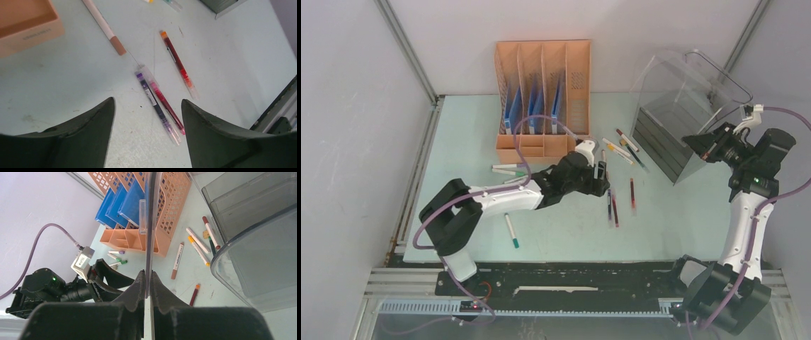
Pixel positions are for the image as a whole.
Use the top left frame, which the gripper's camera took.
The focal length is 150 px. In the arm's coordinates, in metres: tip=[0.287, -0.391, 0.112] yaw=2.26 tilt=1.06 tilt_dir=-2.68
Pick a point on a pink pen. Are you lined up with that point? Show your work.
Pink pen: at (168, 108)
Spot straight below the gripper: (124, 103)
Error right in the image ≈ 0.074 m
Error up in the image ≈ -0.009 m
Image right, in the arm's axes = (cos(yaw), sin(yaw)) = (cos(2.26), sin(2.26)) = (-0.636, 0.772)
Image up, in the arm's axes = (-sin(yaw), cos(yaw)) = (-0.772, -0.636)
Move = error right × image right + error up × image up = 0.074 × (-0.636, 0.772) + (-0.009) × (-0.772, -0.636) = (-0.040, 0.063) m
New position = tip + move = (0.287, -0.391) + (-0.040, 0.063) = (0.247, -0.328) m
Distance to move = √((-0.040)² + 0.063²) = 0.075 m
Lined up (within 0.02 m)? 0.075 ≥ 0.02, so no
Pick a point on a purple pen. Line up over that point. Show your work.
Purple pen: at (151, 98)
Spot straight below the gripper: (124, 103)
Error right in the image ≈ 0.044 m
Error up in the image ≈ 0.008 m
Image right, in the arm's axes = (cos(yaw), sin(yaw)) = (cos(2.26), sin(2.26)) = (-0.636, 0.772)
Image up, in the arm's axes = (-sin(yaw), cos(yaw)) = (-0.772, -0.636)
Move = error right × image right + error up × image up = 0.044 × (-0.636, 0.772) + 0.008 × (-0.772, -0.636) = (-0.034, 0.029) m
New position = tip + move = (0.287, -0.391) + (-0.034, 0.029) = (0.253, -0.362) m
Distance to move = √((-0.034)² + 0.029²) = 0.045 m
Lined up before the move (within 0.02 m)? 0.045 ≥ 0.02, so no
